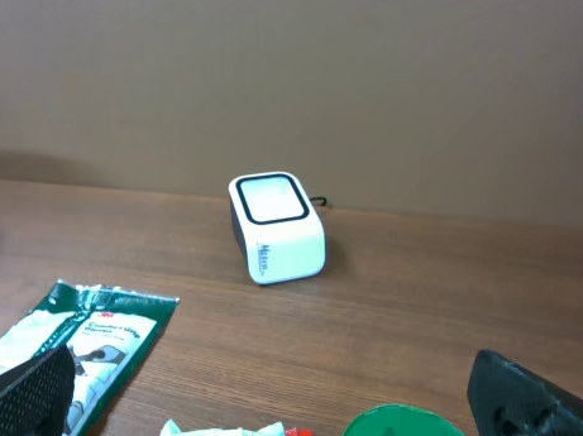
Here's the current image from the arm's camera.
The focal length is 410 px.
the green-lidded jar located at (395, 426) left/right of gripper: right
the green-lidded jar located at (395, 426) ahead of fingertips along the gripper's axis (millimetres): 65
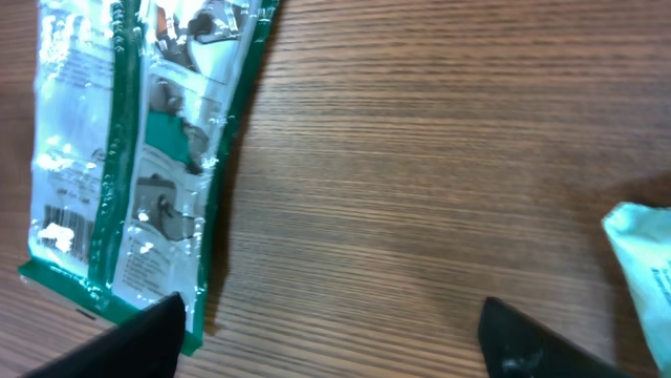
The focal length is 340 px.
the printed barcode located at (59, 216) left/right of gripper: left
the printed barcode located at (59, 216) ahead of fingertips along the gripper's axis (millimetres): 114
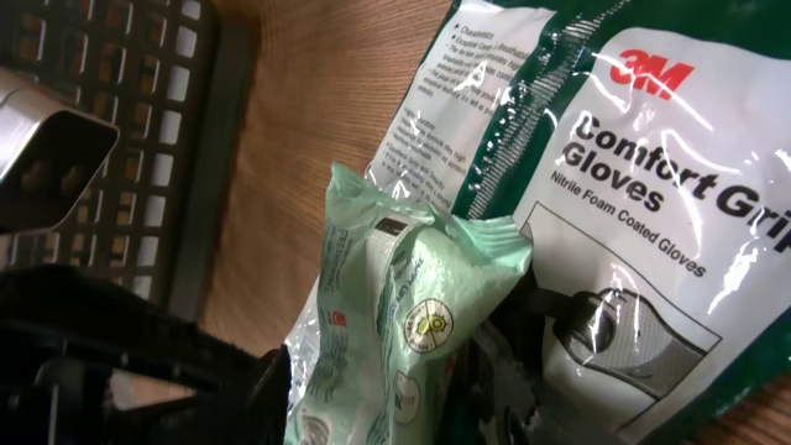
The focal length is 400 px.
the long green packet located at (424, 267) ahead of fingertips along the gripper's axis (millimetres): 14
